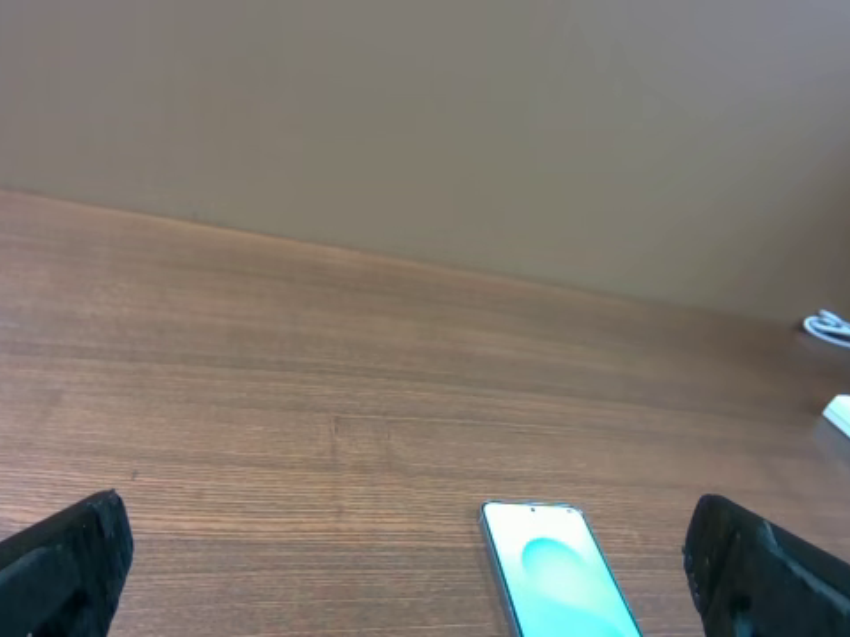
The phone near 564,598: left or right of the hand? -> Right.
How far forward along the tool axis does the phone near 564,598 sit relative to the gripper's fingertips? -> ~13.5 centimeters.
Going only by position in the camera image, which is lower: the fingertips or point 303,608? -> Point 303,608.
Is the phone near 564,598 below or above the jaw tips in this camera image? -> Below.
